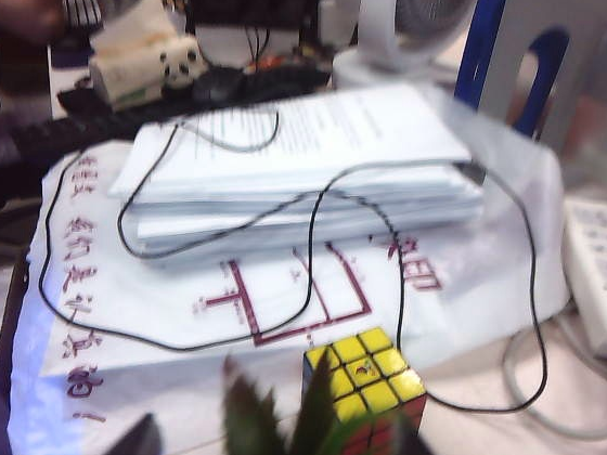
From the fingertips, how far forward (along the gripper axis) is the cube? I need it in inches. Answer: approx. 5.7 inches
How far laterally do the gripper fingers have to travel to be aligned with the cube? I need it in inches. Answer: right 1.5 inches
